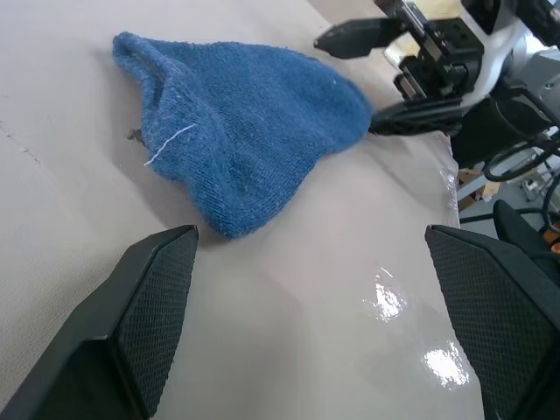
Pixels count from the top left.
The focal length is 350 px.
Say whether the spot at pixel (313, 214) is located less than 26 centimeters from the camera that shot this. Return a boolean.
Answer:
True
How big is the depth gap between the spot at pixel (235, 299) and the spot at pixel (493, 333)?
Answer:
3.5 centimeters
Say the depth of the spot at pixel (32, 194).
Answer:
9.0 centimeters
Is the spot at pixel (388, 382) set back farther from the camera than the spot at pixel (444, 31)? Return a boolean.
Answer:
False
Estimate the camera's range to the spot at pixel (203, 92).
Answer:
13.7 centimeters
Measure the straight-line distance from the spot at pixel (203, 92) to the spot at pixel (388, 382).
Answer:
13.2 centimeters
